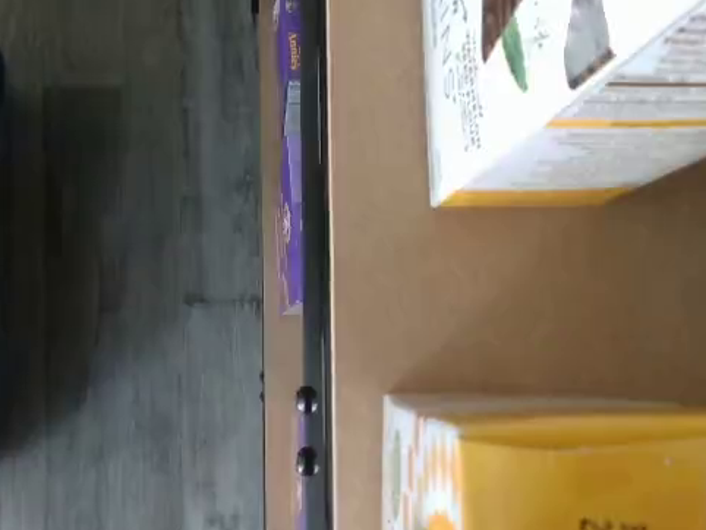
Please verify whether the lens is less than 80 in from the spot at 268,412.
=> yes
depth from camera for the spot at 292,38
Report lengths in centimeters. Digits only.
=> 73.4
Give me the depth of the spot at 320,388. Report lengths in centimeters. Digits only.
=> 29.2
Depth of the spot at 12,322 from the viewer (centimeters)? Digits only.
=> 93.9
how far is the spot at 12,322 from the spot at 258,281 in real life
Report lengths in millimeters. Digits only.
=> 260
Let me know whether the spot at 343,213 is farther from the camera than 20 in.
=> no
